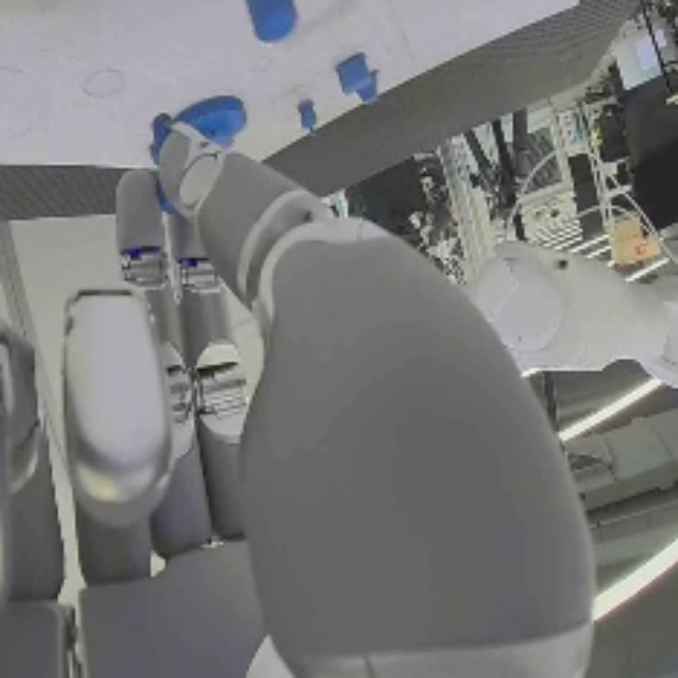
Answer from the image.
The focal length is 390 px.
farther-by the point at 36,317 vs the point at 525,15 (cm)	59.5
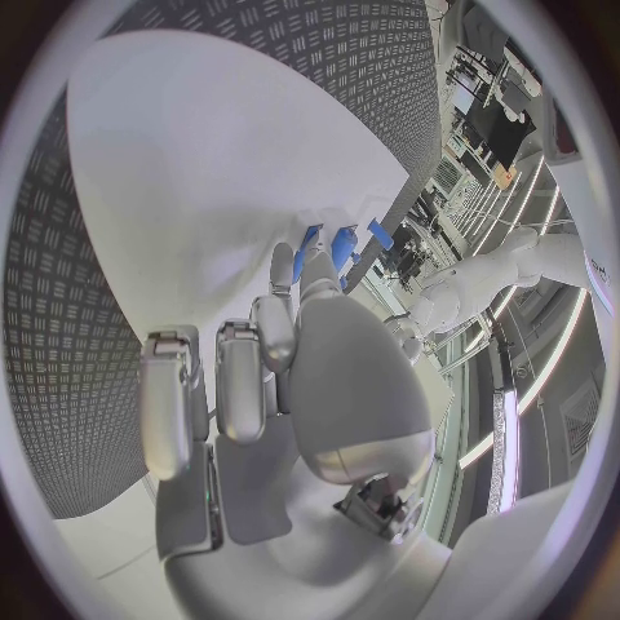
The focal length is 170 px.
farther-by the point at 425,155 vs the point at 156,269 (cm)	19.1
